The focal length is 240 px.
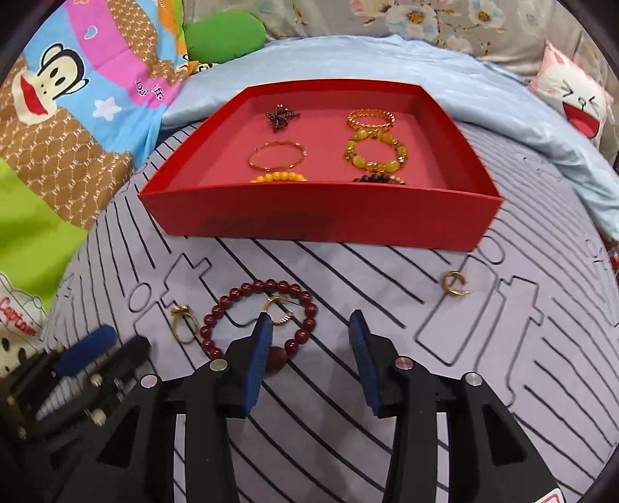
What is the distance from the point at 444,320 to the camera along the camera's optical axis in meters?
0.118

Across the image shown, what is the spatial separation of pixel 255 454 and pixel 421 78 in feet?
1.653

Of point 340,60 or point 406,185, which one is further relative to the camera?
point 340,60

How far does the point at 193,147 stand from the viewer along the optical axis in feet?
0.629

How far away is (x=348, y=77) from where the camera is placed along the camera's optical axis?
0.289m

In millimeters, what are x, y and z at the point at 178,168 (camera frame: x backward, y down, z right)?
(-177, -81, -117)

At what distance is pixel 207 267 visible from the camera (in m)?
0.156

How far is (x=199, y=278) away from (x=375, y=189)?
0.125 meters

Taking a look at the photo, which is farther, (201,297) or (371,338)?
(201,297)

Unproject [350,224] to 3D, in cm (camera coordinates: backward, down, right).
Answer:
(-13.6, -2.1, 2.3)

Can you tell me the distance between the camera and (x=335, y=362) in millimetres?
115

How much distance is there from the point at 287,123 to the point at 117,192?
0.260m

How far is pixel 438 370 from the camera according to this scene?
0.340ft

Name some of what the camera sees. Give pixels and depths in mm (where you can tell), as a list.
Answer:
- red box (320,220): 137 mm
- dark red bead bracelet (231,302)
- striped bedsheet (387,293): 132 mm

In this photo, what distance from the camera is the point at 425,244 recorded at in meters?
0.140

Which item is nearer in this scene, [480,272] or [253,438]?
[253,438]

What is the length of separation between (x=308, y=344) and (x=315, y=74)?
0.404 metres

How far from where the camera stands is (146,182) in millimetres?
242
